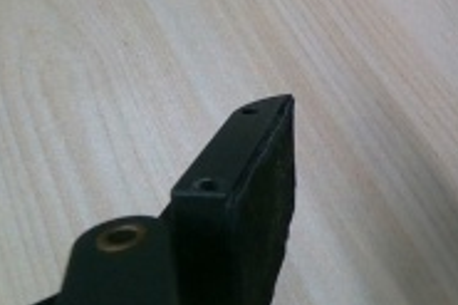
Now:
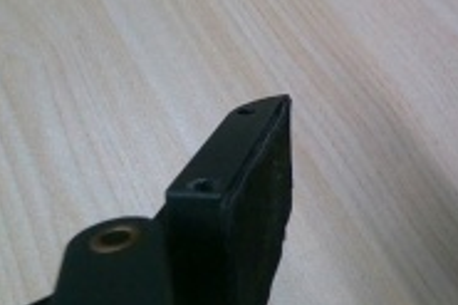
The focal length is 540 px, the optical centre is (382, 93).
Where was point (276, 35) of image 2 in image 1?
[338, 51]
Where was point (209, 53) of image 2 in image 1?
[265, 67]
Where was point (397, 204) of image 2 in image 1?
out of view
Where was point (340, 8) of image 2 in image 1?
[408, 24]
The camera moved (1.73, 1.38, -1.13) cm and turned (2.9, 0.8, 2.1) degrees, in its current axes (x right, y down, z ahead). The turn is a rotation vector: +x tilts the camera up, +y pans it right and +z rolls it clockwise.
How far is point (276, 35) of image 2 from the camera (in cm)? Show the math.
Same point in image 1: (338, 51)
Lens distortion: small
Without the rotation = (338, 51) rotated by (-2.9, -0.8, -2.1) degrees = (330, 80)
Disparity in x = 330 − 276 = 54 px
Pixels from centre = 330 − 382 = -52 px
Depth = (focal length × move right − pixels from centre × move ahead) ÷ disparity = (540 × 1.73 − (-52) × (-1.13)) ÷ 54 = (934.2 − 58.76) ÷ 54 = 875.44 ÷ 54 = 16.2 cm
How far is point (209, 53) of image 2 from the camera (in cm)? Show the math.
Same point in image 1: (265, 67)
Lens distortion: small
Without the rotation = (265, 67) rotated by (-2.9, -0.8, -2.1) degrees = (257, 99)
Disparity in x = 257 − 209 = 48 px
Pixels from centre = 257 − 382 = -125 px
Depth = (focal length × move right − pixels from centre × move ahead) ÷ disparity = (540 × 1.73 − (-125) × (-1.13)) ÷ 48 = (934.2 − 141.25) ÷ 48 = 792.95 ÷ 48 = 16.5 cm
